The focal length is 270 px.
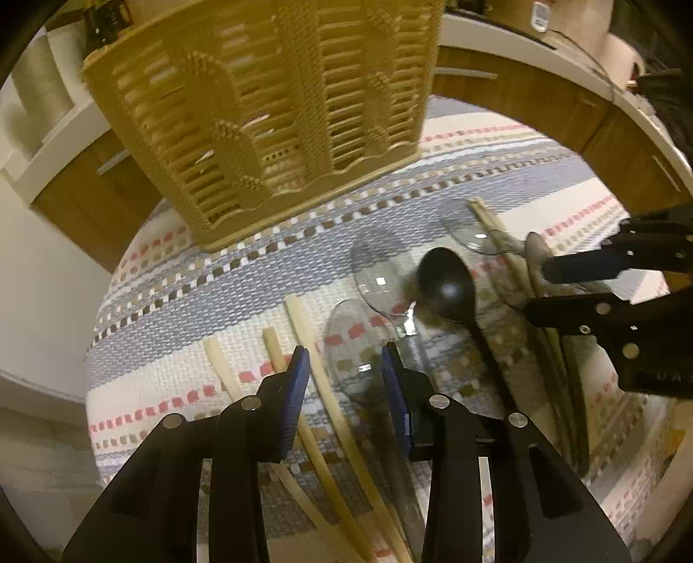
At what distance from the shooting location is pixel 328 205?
0.571 feet

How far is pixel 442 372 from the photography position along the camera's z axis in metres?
0.129

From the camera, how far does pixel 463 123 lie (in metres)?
0.215

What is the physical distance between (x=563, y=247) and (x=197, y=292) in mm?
267

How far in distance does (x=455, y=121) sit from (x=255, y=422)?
28.7cm

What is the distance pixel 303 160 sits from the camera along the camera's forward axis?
139mm

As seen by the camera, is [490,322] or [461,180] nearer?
[490,322]

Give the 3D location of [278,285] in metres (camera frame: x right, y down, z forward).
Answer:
(-0.040, -0.001, 0.152)

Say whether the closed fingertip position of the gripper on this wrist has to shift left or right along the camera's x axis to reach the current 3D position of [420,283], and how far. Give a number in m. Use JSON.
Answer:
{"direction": "right", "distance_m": 0.037}

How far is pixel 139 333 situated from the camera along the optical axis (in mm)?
143

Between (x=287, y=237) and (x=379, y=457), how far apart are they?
0.138m

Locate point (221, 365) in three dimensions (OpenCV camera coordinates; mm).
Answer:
(-71, 44, 134)

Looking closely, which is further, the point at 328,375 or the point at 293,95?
the point at 328,375

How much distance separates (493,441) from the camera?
61mm

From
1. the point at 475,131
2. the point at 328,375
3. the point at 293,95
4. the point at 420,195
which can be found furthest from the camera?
the point at 475,131

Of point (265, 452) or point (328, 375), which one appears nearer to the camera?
point (265, 452)

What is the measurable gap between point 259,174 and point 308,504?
0.582 ft

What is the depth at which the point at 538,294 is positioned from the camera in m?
0.140

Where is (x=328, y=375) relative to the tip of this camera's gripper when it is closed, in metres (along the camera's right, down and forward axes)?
(-0.009, 0.010, 0.001)

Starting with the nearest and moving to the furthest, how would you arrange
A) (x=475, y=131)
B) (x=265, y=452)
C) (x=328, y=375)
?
(x=265, y=452) → (x=328, y=375) → (x=475, y=131)

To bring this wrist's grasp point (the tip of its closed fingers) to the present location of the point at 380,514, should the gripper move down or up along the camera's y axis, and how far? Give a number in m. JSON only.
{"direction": "down", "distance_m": 0.081}

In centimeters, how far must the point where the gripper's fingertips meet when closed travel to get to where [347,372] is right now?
0.8

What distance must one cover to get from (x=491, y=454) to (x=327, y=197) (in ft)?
0.549

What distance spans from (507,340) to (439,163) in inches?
5.63

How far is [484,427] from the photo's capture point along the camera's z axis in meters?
0.066

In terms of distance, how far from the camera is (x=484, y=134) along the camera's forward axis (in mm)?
208

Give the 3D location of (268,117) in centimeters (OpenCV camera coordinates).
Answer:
(-3.8, -8.1, 10.5)
